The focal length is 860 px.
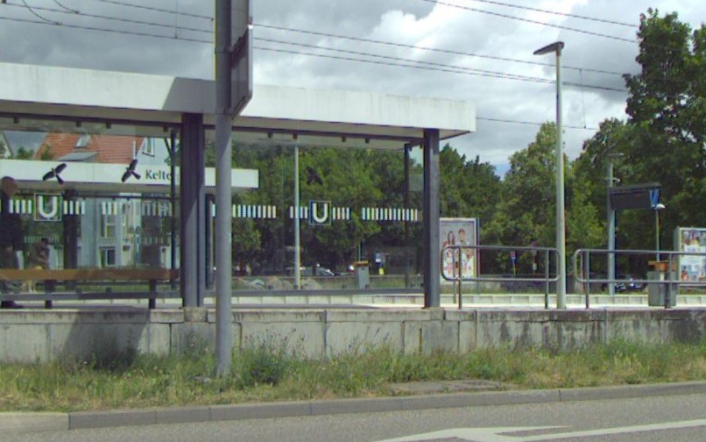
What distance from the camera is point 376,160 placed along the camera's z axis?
2678 inches

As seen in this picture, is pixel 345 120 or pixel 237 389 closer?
pixel 237 389

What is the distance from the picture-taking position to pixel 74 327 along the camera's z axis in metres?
10.1

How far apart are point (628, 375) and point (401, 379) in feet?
9.19

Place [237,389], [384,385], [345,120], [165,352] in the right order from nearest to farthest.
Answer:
[237,389] → [384,385] → [165,352] → [345,120]

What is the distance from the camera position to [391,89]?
12.1 metres

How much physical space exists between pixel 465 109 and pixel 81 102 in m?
5.39

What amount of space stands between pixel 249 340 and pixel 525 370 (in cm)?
342

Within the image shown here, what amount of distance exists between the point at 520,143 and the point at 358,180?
33.9 m

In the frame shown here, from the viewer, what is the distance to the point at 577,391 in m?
9.64

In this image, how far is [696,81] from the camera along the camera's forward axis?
146 ft

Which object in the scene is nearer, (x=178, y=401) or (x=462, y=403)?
(x=178, y=401)

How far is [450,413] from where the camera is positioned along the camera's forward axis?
8137 mm

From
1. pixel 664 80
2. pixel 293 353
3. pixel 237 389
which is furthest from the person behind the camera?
pixel 664 80

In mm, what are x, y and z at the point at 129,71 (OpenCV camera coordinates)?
(-2739, -1749, 10442)

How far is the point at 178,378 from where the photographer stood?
29.2ft

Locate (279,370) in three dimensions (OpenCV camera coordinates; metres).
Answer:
(-0.80, 1.57, 9.33)

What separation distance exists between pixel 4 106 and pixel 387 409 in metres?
6.08

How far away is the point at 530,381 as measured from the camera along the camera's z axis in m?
9.56

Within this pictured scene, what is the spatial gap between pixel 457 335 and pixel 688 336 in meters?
4.42

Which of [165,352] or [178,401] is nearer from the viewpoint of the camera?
[178,401]

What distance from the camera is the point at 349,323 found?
11749mm

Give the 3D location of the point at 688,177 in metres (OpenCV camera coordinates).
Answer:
(15.01, -1.82, 40.09)
